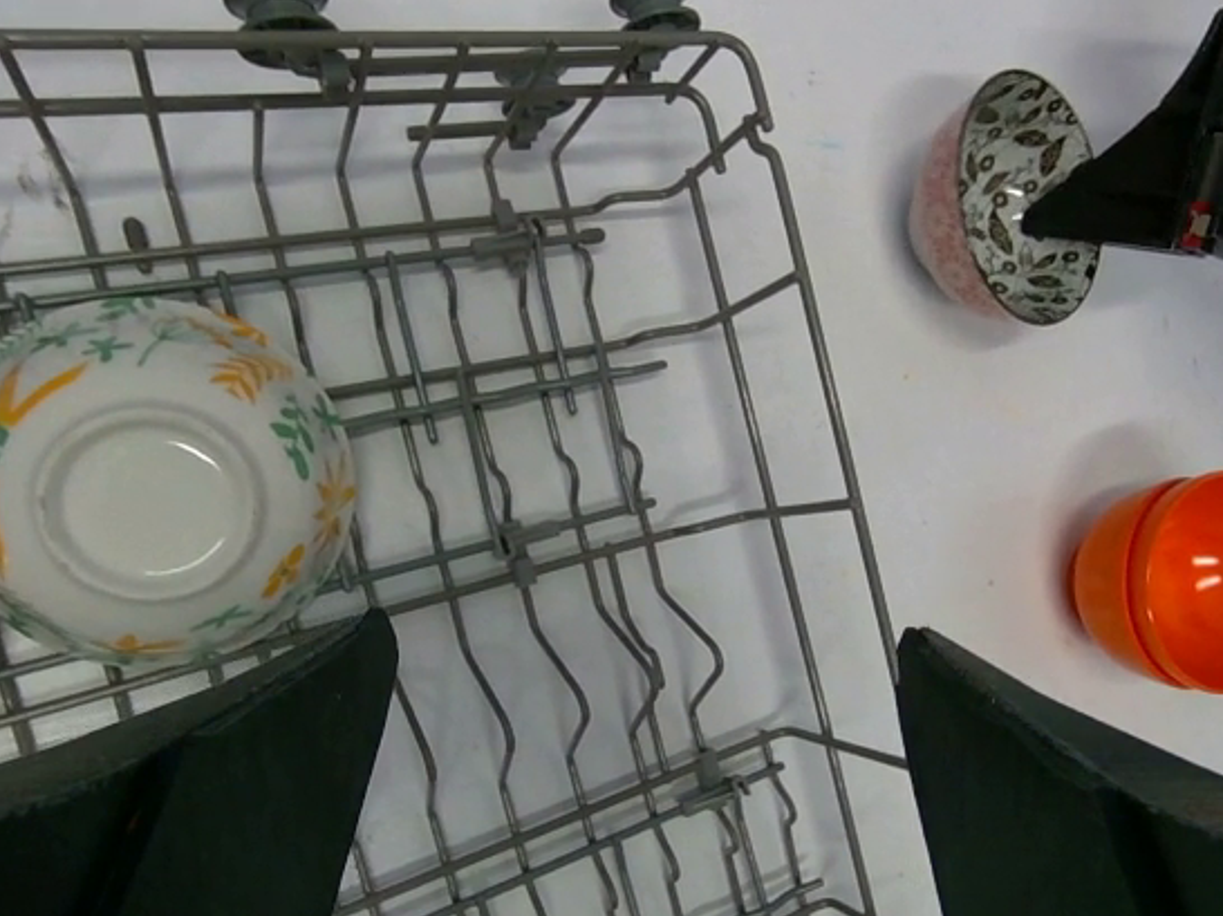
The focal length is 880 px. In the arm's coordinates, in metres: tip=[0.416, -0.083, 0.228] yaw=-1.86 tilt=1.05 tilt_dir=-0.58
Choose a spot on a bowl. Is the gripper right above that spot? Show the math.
Bowl: pixel (160, 493)
Going straight down, the gripper lands at: (423, 630)
Error right in the image ≈ -0.085 m
Error up in the image ≈ 0.037 m
Image right, in the arm's axes = (cos(yaw), sin(yaw)) = (cos(-1.86), sin(-1.86)) = (-0.285, -0.958)
Image up, in the arm's axes = (-sin(yaw), cos(yaw)) = (0.958, -0.285)
Move = error right × image right + error up × image up = -0.085 × (-0.285, -0.958) + 0.037 × (0.958, -0.285) = (0.060, 0.071) m
Target = tip + move = (0.416, -0.083) + (0.060, 0.071) = (0.476, -0.012) m
Length of the move = √(0.060² + 0.071²) = 0.093 m
Lined up (within 0.02 m)? 0.093 ≥ 0.02, so no
